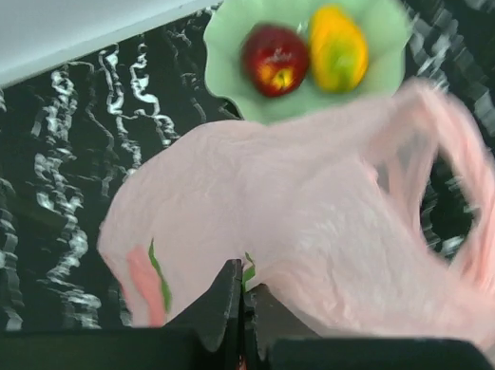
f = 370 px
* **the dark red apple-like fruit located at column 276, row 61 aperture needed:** 3.1in.
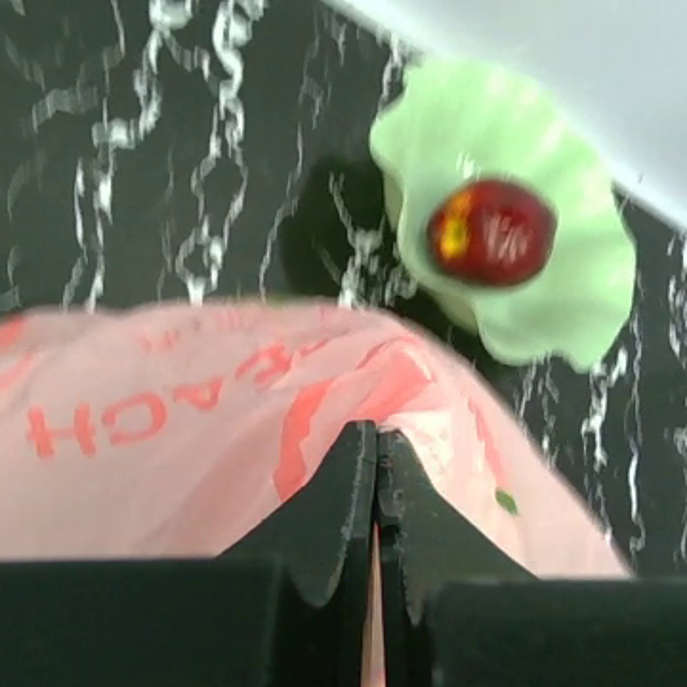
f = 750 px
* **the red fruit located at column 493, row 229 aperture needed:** 3.1in.
